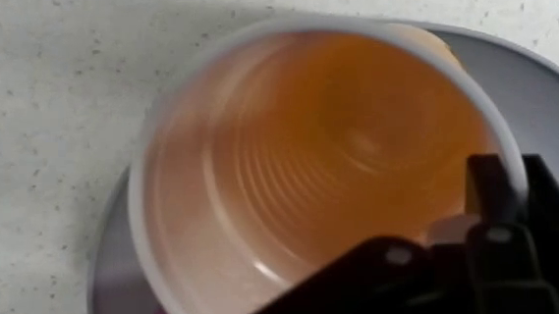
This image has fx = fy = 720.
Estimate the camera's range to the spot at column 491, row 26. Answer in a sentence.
The camera is separated from the spot at column 491, row 26 by 29.8cm.
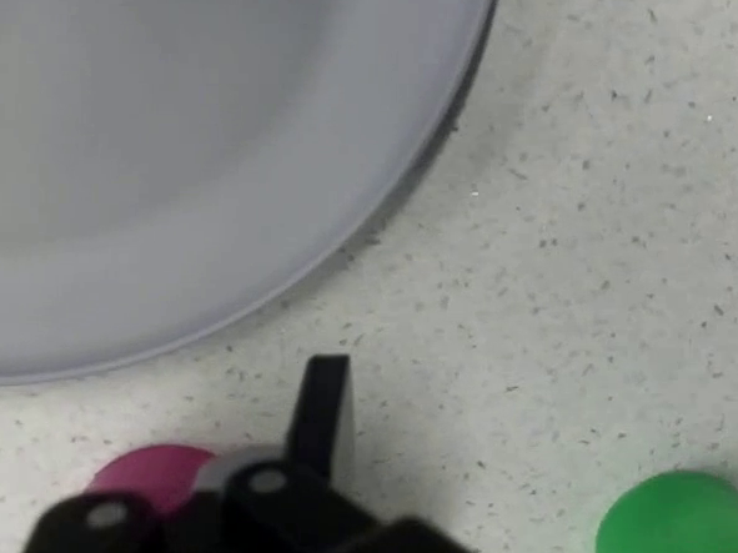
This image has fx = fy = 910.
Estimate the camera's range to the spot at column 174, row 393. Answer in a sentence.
The camera is separated from the spot at column 174, row 393 by 27.9cm.
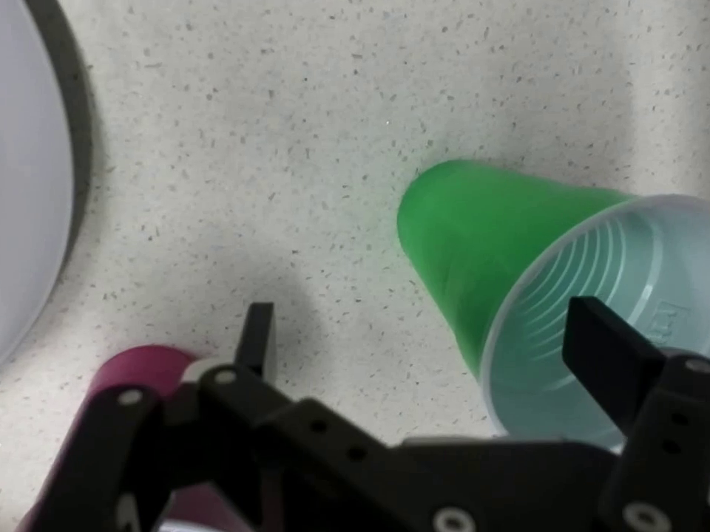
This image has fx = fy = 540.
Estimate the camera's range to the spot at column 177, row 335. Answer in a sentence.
The camera is separated from the spot at column 177, row 335 by 25.5cm.
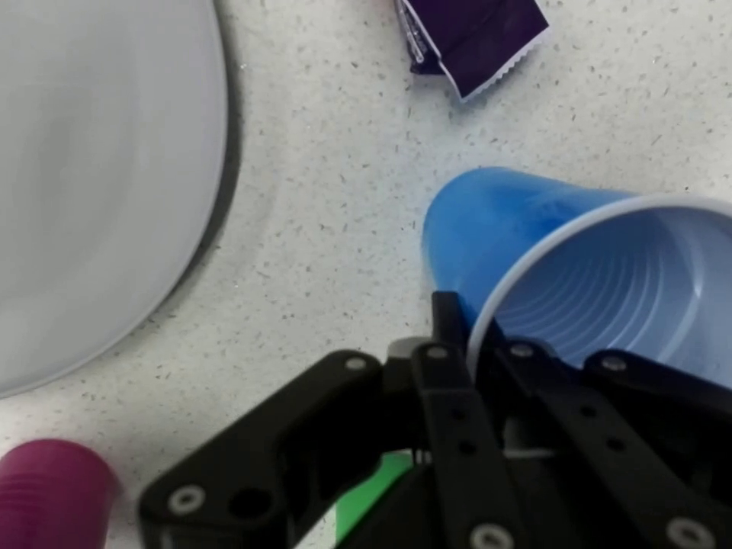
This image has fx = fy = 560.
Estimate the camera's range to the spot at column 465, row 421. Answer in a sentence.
The camera is separated from the spot at column 465, row 421 by 9.5cm.
